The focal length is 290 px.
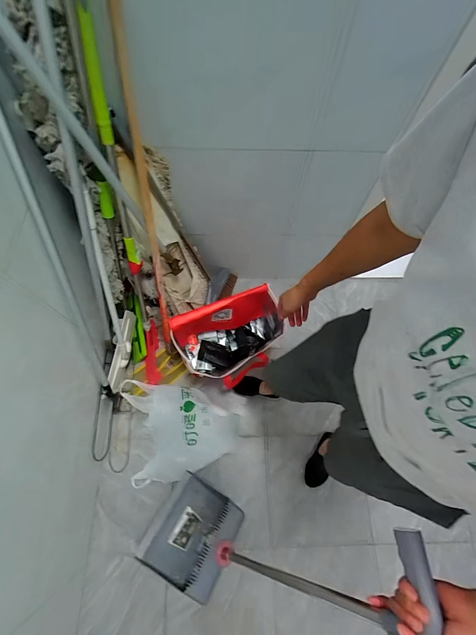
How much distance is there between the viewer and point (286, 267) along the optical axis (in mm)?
1573

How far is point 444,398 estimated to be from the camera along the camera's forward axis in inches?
10.56

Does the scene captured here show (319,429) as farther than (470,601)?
Yes

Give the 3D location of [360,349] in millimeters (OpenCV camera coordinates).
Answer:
(219, 57, 522)

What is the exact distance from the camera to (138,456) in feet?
4.10

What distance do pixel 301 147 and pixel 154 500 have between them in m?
1.41

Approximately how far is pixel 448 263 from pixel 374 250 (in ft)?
0.78

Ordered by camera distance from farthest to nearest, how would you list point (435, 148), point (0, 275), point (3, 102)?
1. point (0, 275)
2. point (3, 102)
3. point (435, 148)

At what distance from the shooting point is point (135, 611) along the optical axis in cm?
103.5

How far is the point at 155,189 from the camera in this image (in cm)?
94.5

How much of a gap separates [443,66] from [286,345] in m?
1.07

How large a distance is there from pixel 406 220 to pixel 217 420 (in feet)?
3.31

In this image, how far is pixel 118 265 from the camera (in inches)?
40.96

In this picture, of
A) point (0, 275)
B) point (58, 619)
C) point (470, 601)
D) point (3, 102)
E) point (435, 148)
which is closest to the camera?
point (435, 148)

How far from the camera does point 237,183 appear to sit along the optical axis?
1.08 meters

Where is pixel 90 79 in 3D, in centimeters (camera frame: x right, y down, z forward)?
(-31.1, -50.1, 61.4)

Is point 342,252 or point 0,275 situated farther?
point 0,275

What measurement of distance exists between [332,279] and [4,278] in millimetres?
920

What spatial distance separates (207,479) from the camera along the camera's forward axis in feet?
3.83

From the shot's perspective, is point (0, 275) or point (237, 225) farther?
point (237, 225)

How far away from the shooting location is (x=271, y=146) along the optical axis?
0.87 m

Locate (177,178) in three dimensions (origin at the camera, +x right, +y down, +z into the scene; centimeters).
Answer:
(-21.8, -50.2, 105.0)

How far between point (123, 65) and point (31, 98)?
0.21 metres
